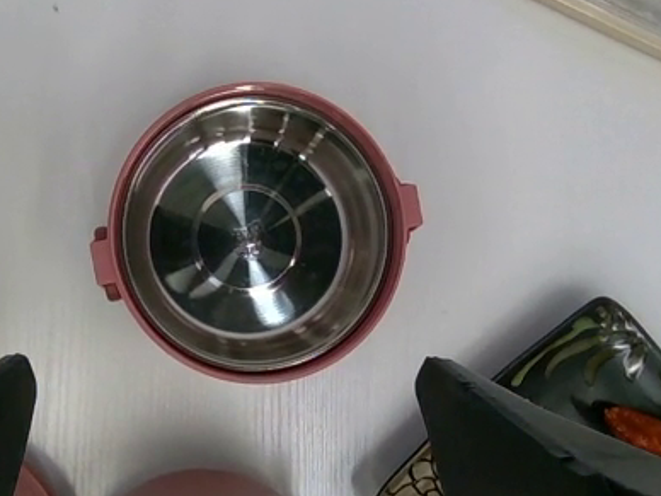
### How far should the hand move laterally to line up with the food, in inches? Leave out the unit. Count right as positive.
9.1

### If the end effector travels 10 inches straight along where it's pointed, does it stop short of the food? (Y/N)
N

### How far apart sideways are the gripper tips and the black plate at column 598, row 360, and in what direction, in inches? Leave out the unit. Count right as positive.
8.2

